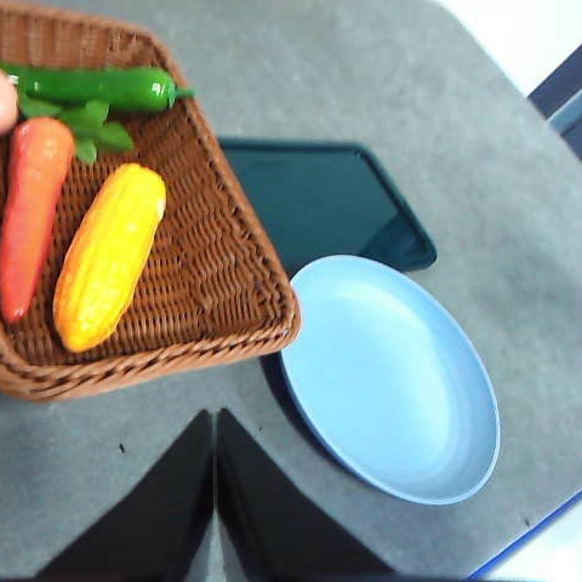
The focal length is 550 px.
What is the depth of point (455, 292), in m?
0.558
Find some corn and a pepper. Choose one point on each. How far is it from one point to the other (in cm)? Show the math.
Corn: pixel (107, 255), depth ≈ 31.9 cm
Pepper: pixel (91, 85), depth ≈ 39.9 cm
Difference in the image plane ≈ 13.1 cm
Depth difference = 39.9 - 31.9 = 8.0 cm
Straight-line distance = √(difference in the image plane² + depth difference²) = √(13.1² + 8.0²) = 15.3 cm
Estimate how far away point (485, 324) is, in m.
0.552
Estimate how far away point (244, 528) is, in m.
0.081
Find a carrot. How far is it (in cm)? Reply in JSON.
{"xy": [33, 210], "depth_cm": 32.9}
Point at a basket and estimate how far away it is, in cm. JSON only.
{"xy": [230, 309], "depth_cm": 37.0}
